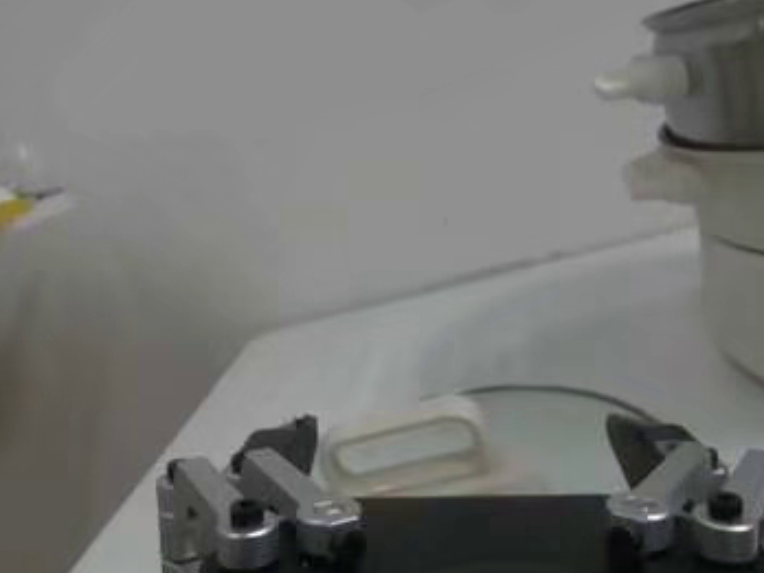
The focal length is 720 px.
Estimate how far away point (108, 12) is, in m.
0.730
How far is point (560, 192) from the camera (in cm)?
74.6
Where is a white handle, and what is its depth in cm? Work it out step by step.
Pixel: (655, 80)
Edge pixels: (598, 79), (690, 79)
Size in the image = 690 − 598 = 92 px
Actual size ≈ 5.1 cm
Distance = focal length × actual size ÷ size in the image = 720 × 5.1 ÷ 92 = 39.9 cm
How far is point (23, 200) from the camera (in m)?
0.549
